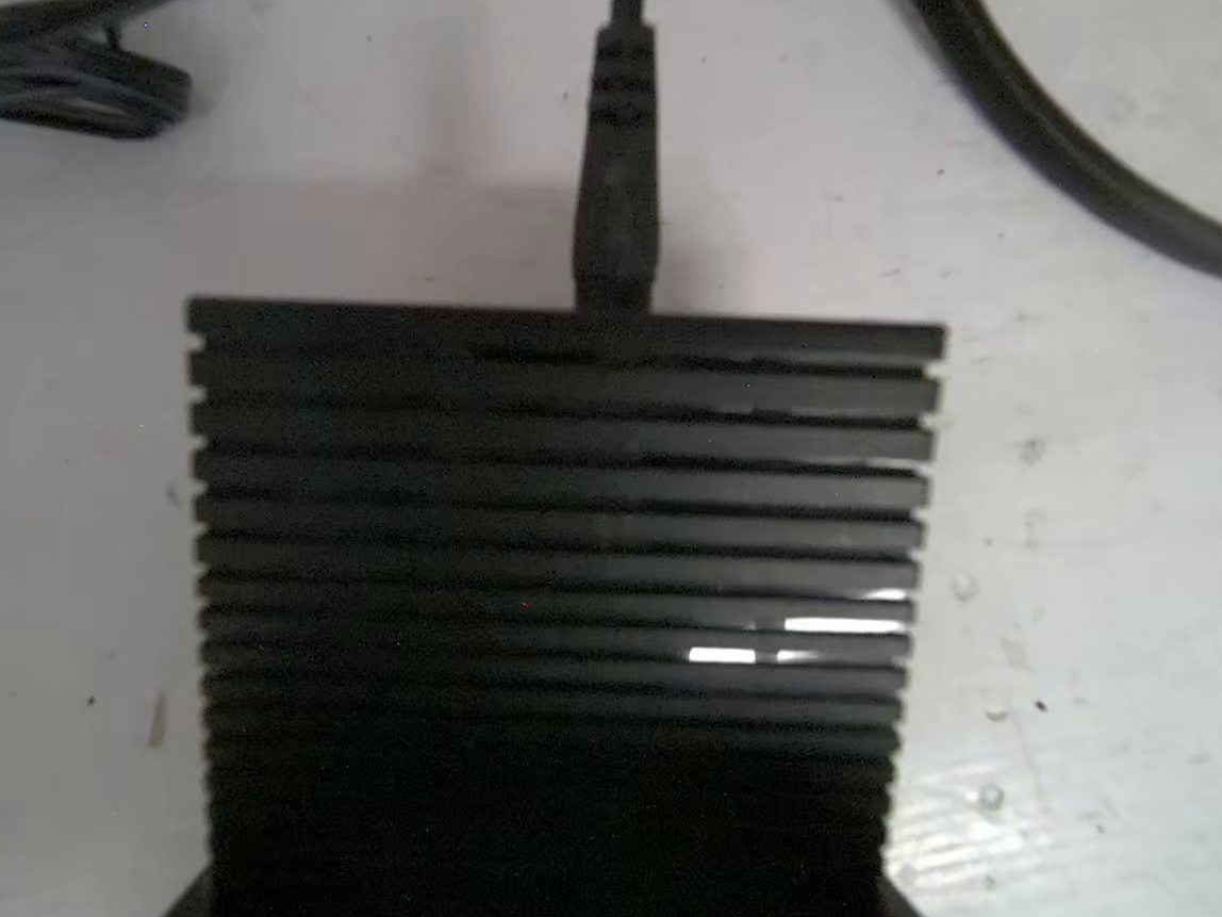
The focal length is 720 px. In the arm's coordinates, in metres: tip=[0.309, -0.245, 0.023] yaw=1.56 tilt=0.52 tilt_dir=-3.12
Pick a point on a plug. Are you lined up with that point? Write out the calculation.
Plug: pixel (614, 198)
Going straight down, the gripper lands at: (527, 801)
Offset right in the picture ≈ 0.010 m
Offset up in the picture ≈ 0.071 m
Picture right, in the arm's axes = (cos(yaw), sin(yaw)) = (cos(1.56), sin(1.56)) = (0.011, 1.000)
Picture up, in the arm's axes = (-sin(yaw), cos(yaw)) = (-1.000, 0.011)
Move = offset right × picture right + offset up × picture up = 0.010 × (0.011, 1.000) + 0.071 × (-1.000, 0.011) = (-0.071, 0.011) m
Goal = tip + move = (0.309, -0.245) + (-0.071, 0.011) = (0.238, -0.234) m
Length of the move = √((-0.071)² + 0.011²) = 0.072 m
Lined up (within 0.02 m)? 0.072 ≥ 0.02, so no
